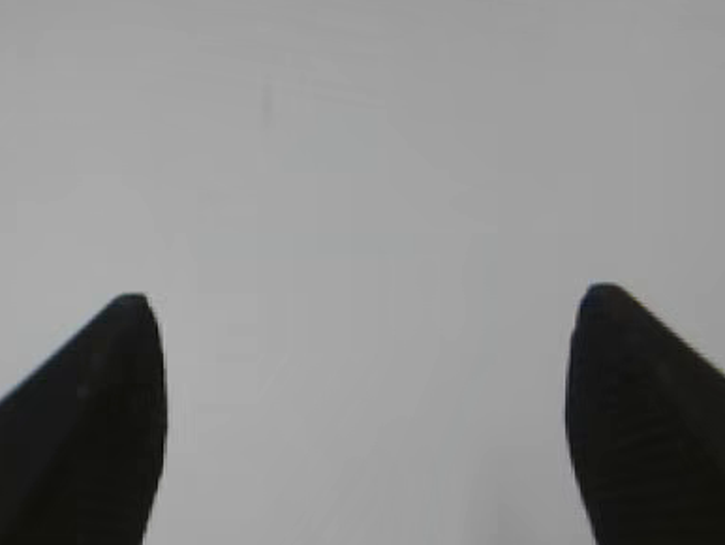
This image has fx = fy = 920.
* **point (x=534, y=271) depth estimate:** 36.9 centimeters
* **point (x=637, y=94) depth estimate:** 40.9 centimeters
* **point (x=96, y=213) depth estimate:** 38.3 centimeters
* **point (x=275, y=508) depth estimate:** 32.8 centimeters
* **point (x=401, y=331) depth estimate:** 35.7 centimeters
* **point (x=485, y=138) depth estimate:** 39.8 centimeters
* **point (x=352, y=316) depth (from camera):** 36.0 centimeters
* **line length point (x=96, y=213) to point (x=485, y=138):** 16.8 centimeters
